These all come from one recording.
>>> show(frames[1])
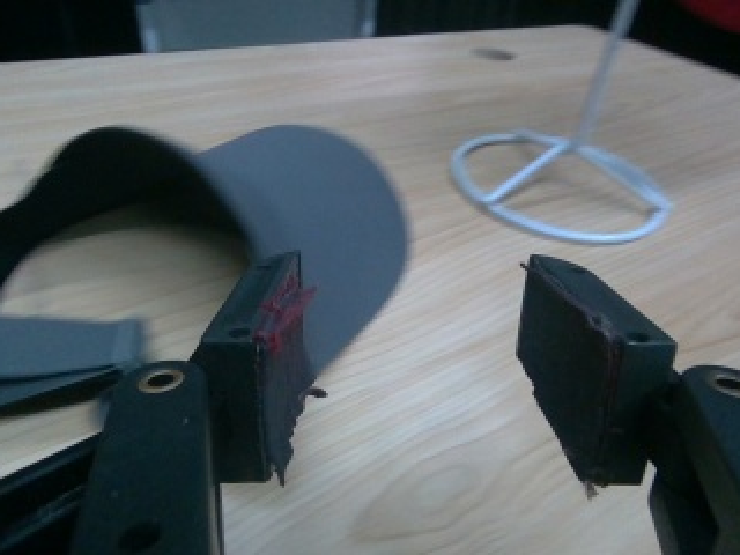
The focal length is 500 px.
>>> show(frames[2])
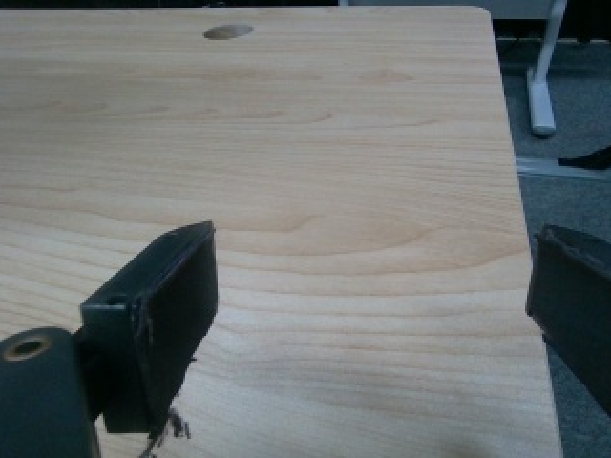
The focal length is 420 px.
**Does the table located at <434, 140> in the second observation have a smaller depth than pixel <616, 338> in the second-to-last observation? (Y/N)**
N.

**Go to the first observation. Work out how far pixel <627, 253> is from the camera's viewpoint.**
28.2 centimetres.

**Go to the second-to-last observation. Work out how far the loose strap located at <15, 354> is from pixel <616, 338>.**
17.8 centimetres.

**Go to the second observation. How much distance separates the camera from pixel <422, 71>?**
30.3 centimetres.

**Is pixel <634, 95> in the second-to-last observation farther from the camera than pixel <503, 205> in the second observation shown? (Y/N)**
Y.

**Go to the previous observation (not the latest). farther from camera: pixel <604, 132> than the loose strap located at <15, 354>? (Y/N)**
Y.

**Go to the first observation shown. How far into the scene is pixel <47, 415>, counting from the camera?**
17.3 centimetres.

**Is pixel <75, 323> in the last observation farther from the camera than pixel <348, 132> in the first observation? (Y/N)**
N.

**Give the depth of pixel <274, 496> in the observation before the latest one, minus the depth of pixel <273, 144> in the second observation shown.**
-8.6 centimetres.

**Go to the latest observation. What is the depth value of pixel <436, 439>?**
11.6 centimetres.

